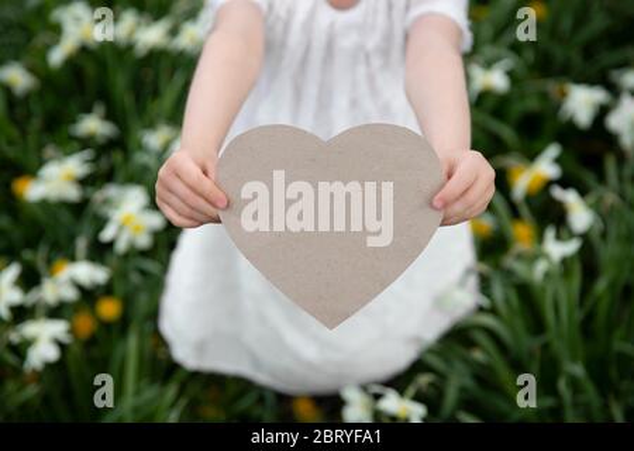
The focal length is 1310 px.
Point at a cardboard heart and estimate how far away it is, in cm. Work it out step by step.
Pixel: (327, 212)
Edges: (220, 212), (440, 217)
Span in the image = √((440 - 220)² + (217 - 212)²) = 220 px
Physical span ≈ 19.5 cm
Depth = focal length × physical span / span in the image = 1310 × 19.5 / 220 = 116.1 cm
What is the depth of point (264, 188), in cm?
115.4
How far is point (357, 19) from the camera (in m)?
1.36
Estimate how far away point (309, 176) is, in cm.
116.1
